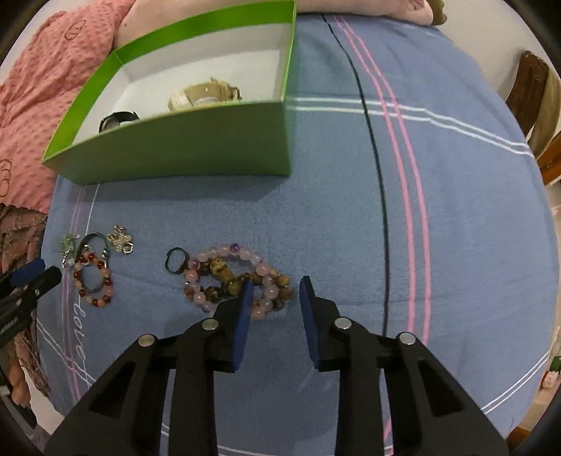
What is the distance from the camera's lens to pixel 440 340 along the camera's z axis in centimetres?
11.0

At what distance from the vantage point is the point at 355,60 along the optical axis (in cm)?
18.8

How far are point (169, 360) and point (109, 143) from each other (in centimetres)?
14.5

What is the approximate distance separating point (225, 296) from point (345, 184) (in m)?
0.114

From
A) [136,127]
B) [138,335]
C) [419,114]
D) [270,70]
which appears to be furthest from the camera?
[270,70]

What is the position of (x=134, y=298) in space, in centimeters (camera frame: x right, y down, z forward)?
(-11.8, 5.8, 14.4)

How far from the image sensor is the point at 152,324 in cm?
13.7

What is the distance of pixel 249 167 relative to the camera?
14.7 centimetres

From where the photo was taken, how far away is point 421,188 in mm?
143

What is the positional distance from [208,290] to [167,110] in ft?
0.650

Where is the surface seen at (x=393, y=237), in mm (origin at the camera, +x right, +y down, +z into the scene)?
(82, 6, 136)

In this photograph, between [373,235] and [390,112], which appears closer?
[373,235]

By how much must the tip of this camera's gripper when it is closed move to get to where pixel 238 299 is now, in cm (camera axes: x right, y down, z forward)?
(-1.9, -0.3, -3.3)

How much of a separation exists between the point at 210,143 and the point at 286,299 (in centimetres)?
10.7

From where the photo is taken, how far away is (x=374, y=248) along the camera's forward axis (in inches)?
5.35

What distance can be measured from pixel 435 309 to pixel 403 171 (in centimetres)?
11.0

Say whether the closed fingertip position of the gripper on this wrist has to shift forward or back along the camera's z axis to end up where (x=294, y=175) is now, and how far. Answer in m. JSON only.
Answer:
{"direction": "forward", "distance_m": 0.027}

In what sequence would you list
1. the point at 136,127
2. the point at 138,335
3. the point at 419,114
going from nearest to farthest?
1. the point at 136,127
2. the point at 138,335
3. the point at 419,114

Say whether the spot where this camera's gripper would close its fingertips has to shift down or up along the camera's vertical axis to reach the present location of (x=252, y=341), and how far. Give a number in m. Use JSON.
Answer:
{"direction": "down", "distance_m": 0.038}

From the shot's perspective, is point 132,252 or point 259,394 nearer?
point 259,394

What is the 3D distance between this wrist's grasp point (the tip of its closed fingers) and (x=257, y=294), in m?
0.015

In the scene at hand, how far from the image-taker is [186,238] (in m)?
0.152

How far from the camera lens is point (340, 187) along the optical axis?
150 mm

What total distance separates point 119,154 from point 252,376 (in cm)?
19.0

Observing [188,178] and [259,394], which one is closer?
[259,394]

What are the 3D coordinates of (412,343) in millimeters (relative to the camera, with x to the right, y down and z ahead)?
(50, 43, 60)

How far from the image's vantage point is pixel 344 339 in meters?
0.070
